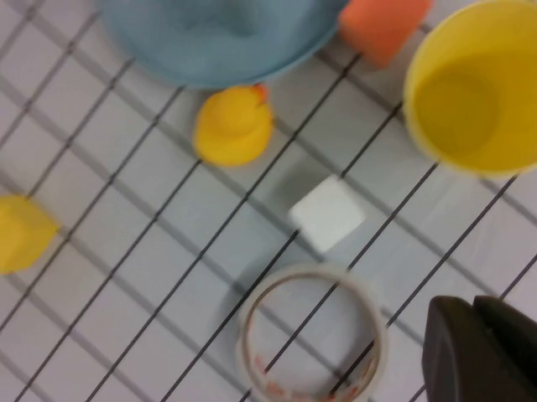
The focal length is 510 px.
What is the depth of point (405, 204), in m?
0.319
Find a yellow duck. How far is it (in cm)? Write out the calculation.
Position in the image: (233, 126)
Edges: (195, 129), (274, 123)
Span in the image = √((274 − 195)² + (129 − 123)²) = 79 px
Physical span ≈ 5.0 cm
Distance = focal length × physical span ÷ span in the image = 510 × 5.0 ÷ 79 = 32.3 cm
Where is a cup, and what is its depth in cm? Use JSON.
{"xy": [473, 88], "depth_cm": 31.1}
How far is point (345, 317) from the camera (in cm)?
32.3
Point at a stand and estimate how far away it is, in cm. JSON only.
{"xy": [210, 41], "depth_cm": 34.0}
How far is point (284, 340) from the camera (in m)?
0.328
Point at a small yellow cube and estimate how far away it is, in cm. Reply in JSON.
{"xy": [22, 234], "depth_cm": 32.3}
